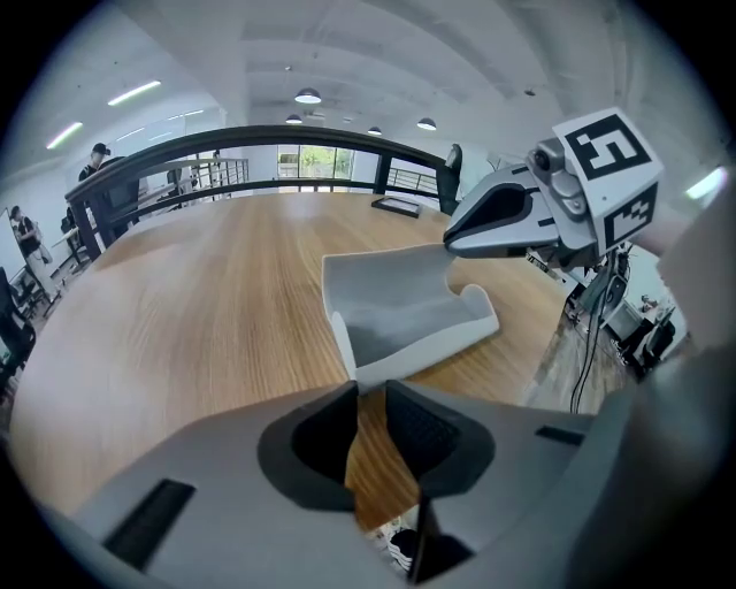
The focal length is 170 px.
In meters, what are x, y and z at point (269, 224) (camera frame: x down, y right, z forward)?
(-0.139, -0.191, 0.303)

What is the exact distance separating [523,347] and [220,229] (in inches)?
20.60

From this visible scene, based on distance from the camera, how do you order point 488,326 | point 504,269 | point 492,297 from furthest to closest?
point 504,269 > point 492,297 > point 488,326

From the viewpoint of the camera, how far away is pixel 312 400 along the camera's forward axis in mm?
74

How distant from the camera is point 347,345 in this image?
129 mm

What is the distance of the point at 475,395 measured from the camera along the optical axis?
11.7 cm

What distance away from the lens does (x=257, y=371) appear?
0.349 feet

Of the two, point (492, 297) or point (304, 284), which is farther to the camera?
point (492, 297)

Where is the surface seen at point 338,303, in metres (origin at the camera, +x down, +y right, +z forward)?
(0.007, -0.026, 0.157)

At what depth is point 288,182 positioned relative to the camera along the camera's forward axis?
2.147 ft

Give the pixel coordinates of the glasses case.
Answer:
[413,322]

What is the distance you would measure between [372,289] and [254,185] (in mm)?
804

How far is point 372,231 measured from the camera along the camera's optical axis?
333 mm

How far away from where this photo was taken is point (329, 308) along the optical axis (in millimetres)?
154

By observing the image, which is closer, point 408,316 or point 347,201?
point 408,316

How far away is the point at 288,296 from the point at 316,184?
76.9 centimetres

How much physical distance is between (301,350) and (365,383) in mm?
54

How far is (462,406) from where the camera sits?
6.1 centimetres
